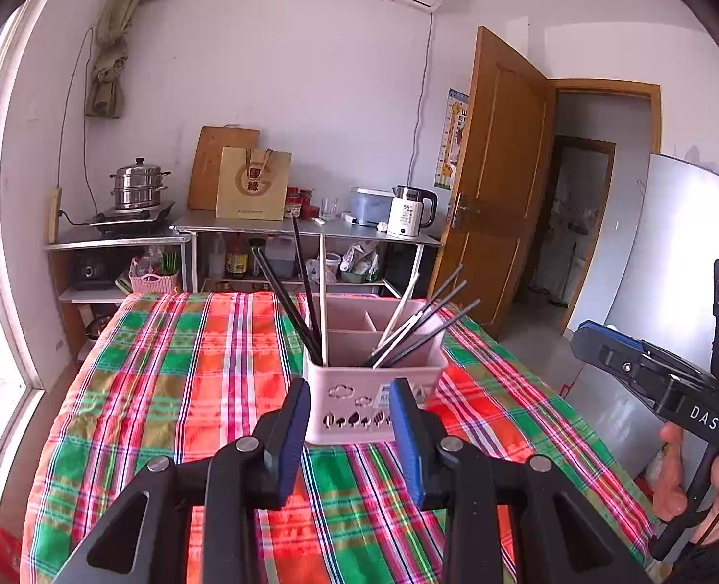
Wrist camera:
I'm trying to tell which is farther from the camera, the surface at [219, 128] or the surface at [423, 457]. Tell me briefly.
The surface at [219, 128] is deeper.
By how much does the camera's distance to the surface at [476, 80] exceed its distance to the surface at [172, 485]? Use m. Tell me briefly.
Estimated 1.07m.
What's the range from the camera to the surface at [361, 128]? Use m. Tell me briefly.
Maybe 1.51m.
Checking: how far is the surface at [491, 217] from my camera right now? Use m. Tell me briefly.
The depth is 1.52m.
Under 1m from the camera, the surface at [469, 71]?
no
